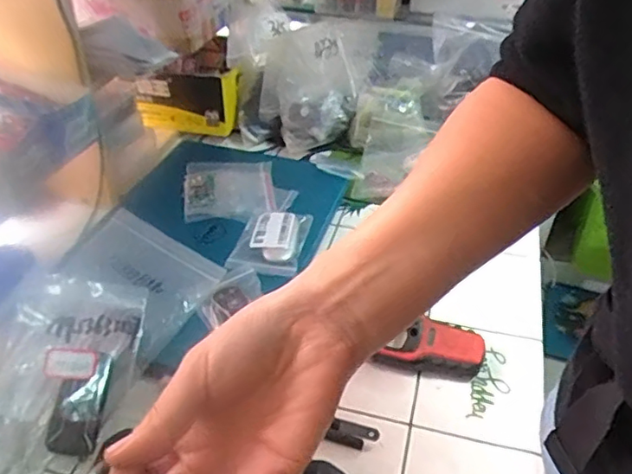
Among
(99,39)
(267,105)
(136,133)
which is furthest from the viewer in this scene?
(267,105)

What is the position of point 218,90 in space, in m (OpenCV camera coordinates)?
(-0.128, -0.193, 0.757)

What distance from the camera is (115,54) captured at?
59.3 cm

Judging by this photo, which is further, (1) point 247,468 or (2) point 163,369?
(2) point 163,369

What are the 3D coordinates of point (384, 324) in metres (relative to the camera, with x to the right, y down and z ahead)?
(0.032, 0.041, 0.271)

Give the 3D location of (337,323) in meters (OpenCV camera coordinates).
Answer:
(0.010, 0.039, 0.260)

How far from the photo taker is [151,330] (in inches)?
19.11

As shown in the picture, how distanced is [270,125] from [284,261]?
0.936ft

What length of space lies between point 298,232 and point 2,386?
11.62 inches

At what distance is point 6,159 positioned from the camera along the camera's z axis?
1.701ft

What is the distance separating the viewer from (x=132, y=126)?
66.7 centimetres

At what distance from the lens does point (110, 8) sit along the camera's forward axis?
0.616 meters

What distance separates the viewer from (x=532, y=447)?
0.452m

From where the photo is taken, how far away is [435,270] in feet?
0.930

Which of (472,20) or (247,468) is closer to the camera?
(247,468)

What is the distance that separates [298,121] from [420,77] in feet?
0.571

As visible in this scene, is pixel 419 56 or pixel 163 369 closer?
pixel 163 369

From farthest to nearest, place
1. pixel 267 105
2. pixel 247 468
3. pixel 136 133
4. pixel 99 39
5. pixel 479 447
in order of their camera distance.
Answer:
pixel 267 105, pixel 136 133, pixel 99 39, pixel 479 447, pixel 247 468

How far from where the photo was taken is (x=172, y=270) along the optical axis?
0.527 m

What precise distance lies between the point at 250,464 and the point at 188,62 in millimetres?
626

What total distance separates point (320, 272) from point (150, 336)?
0.853 ft

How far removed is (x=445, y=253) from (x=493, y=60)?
56.2 cm

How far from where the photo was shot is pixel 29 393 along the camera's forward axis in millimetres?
442
